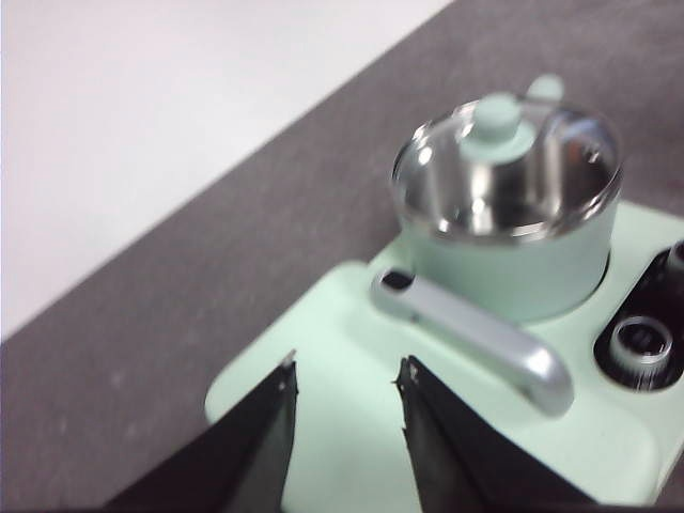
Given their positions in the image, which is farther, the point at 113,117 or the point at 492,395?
the point at 113,117

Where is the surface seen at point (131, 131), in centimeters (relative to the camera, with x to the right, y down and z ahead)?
(-28.1, -16.2, 63.0)

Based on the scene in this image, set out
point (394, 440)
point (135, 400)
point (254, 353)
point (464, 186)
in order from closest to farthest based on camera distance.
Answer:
point (394, 440)
point (254, 353)
point (464, 186)
point (135, 400)

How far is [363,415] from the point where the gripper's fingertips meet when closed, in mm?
194

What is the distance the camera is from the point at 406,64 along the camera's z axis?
835mm

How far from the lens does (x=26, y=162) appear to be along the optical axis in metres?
0.56

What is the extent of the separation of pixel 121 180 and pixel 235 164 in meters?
0.17

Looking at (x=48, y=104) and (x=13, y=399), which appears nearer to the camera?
(x=13, y=399)

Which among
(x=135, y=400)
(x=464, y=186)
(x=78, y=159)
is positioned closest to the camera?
(x=464, y=186)

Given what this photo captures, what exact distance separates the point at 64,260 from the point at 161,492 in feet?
2.14

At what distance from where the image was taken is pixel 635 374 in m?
0.30

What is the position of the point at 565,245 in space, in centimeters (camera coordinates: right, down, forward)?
(13.5, -0.7, 30.4)

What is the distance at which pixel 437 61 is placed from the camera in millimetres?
811

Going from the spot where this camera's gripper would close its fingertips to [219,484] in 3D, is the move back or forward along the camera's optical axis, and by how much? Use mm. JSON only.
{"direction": "back", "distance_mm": 51}

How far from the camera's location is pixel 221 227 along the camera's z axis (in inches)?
25.46

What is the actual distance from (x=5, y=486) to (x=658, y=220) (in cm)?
61.7

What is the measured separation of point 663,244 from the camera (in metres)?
0.37

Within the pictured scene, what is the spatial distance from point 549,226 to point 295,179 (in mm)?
441

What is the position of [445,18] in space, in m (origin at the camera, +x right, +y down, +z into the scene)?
(0.180, -0.452, 0.923)

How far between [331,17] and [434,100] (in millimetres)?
227

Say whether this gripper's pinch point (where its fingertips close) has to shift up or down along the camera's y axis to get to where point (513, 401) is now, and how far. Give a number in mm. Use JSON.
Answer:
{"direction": "down", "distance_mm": 54}

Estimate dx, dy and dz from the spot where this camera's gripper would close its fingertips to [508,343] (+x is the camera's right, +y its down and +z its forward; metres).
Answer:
(0.087, 0.018, 0.148)

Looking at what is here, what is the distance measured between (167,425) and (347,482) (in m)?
0.24

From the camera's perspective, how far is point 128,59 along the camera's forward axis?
0.60 m

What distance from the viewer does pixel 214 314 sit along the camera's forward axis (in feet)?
1.75

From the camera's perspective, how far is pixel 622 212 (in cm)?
40.7

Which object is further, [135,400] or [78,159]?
[78,159]
